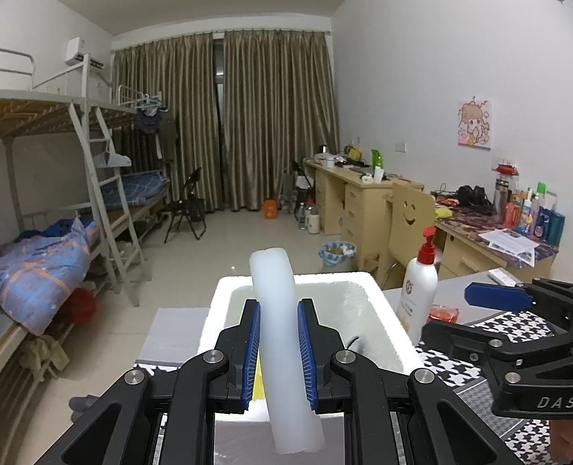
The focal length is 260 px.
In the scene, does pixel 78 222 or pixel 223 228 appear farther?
pixel 223 228

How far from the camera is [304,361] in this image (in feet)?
0.305

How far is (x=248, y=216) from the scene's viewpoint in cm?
354.2

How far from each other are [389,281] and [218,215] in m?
2.678

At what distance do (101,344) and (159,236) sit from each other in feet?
5.999

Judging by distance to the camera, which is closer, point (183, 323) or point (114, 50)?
point (183, 323)

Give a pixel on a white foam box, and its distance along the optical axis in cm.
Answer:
(378, 313), 22.6 cm

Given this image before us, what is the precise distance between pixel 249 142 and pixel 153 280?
2356mm

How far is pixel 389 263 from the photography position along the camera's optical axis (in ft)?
5.004

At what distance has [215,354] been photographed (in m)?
0.079

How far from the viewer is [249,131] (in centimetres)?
344.7

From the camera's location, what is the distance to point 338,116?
353.1 cm

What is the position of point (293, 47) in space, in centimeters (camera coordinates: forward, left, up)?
(313.2, -13.2, 273.4)

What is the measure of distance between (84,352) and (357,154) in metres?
3.207

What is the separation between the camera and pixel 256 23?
2.920 meters

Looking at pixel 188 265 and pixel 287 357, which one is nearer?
pixel 287 357

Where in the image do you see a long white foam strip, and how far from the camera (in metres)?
(282, 326), 0.116 metres

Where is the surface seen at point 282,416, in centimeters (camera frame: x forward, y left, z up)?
(9.2, 0.1, -7.9)

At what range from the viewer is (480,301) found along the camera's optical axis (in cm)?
15.7
